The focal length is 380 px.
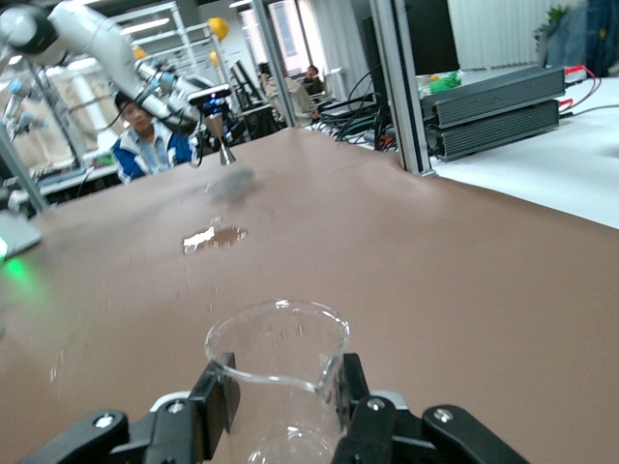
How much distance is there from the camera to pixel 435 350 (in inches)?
12.27

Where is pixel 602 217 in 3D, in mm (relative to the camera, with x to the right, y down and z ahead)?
(334, -18, 427)

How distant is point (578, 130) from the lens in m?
0.719

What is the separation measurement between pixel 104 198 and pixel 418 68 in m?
1.241

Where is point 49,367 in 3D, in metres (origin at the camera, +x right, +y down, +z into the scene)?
(-0.320, 0.164, 0.453)

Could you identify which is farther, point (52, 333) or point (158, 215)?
point (158, 215)

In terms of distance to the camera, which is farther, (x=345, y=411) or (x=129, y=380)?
(x=129, y=380)

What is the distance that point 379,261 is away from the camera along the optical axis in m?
0.465

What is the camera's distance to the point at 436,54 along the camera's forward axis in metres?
0.972

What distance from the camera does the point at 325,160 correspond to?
3.319 feet

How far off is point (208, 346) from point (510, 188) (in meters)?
0.561

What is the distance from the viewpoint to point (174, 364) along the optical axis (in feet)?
1.284

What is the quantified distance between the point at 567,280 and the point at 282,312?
0.302 m

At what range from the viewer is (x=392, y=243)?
0.497 meters

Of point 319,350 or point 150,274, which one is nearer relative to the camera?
point 319,350

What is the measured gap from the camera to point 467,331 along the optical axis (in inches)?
12.62

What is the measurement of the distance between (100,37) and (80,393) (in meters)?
0.808
